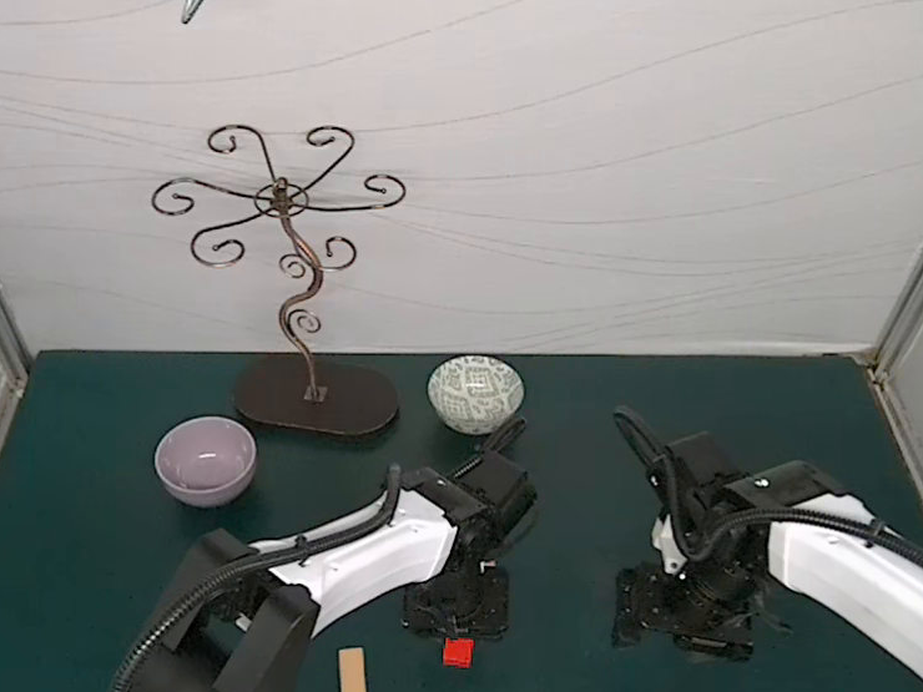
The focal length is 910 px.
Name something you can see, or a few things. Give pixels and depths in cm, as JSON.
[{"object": "patterned white green bowl", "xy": [473, 394], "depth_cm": 118.9}, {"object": "brown metal jewelry stand", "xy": [351, 399], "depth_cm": 117.9}, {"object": "purple bowl", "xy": [206, 459], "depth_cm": 109.1}]
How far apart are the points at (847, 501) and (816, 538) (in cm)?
4.3
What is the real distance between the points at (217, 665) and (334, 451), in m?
0.61
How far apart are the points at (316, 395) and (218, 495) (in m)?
0.21
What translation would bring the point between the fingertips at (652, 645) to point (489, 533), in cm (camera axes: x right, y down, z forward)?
-16.7, -12.1, -12.9
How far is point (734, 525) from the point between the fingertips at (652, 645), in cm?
26.9
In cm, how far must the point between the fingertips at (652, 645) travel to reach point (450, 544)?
28.9
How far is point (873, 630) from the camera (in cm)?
56.8
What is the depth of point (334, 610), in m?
0.58
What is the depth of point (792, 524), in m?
0.61
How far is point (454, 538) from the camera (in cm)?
70.5
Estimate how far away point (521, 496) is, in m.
0.83
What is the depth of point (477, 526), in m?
0.72
